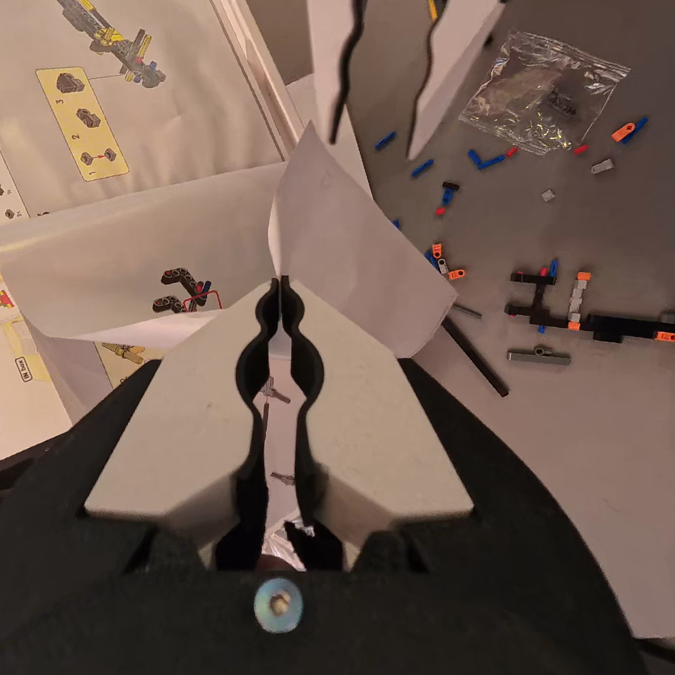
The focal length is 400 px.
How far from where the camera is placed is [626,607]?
18.58 inches

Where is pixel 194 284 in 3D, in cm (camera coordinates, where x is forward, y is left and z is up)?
(22.7, 8.5, 3.2)

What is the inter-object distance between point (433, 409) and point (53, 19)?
12.12 inches

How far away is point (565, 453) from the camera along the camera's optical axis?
458 millimetres

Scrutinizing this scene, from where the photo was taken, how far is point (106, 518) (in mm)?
59

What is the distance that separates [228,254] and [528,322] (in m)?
0.331

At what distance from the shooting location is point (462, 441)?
0.261ft

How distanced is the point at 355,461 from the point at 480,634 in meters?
0.029

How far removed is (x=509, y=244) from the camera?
1.427ft

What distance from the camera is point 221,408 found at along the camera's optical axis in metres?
0.080

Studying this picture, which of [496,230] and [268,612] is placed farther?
[496,230]

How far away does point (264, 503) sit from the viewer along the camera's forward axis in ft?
0.867

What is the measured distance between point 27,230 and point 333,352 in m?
0.184

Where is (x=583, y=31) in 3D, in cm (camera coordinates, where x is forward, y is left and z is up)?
(39.6, -22.1, 28.1)

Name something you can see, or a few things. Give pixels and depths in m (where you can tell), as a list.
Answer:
- clear plastic bag (545, 93)
- open instruction booklet (61, 26): 0.216 m
- grey beam (538, 356): 0.440 m
- black axle (474, 356): 0.448 m

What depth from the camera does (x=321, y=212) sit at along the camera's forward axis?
158mm
